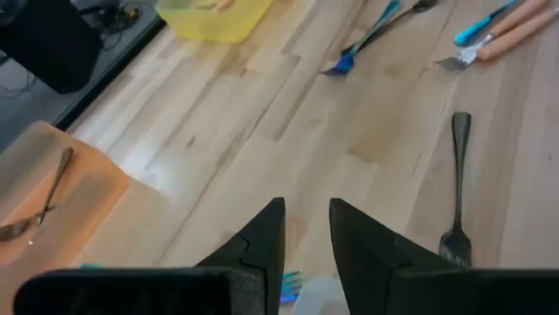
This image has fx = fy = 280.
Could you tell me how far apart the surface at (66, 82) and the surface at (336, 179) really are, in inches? 104.0 in
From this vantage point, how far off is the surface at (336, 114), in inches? 14.7 in
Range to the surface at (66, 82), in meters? 2.199 m
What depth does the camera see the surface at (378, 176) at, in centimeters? 31.4 cm
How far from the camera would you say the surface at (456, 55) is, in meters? 0.369 m
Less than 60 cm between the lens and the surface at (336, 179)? Yes
